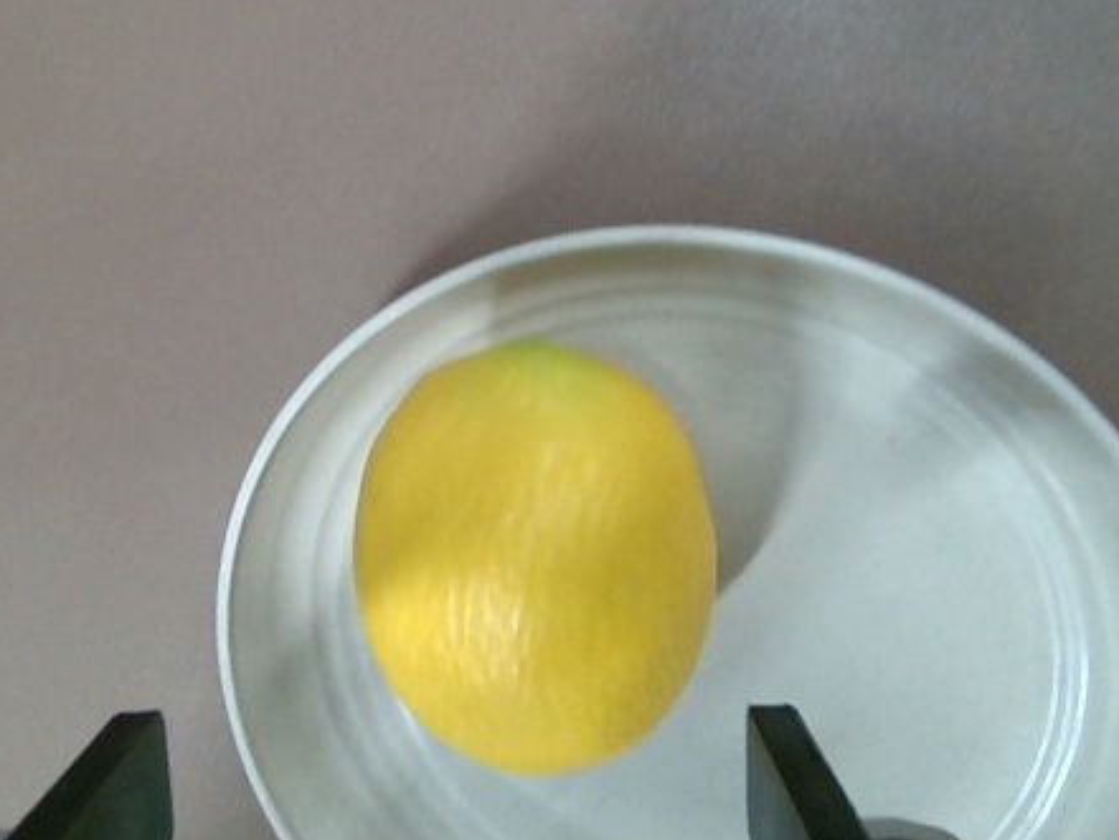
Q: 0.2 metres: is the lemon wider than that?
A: no
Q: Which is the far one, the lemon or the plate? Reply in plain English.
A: That's the plate.
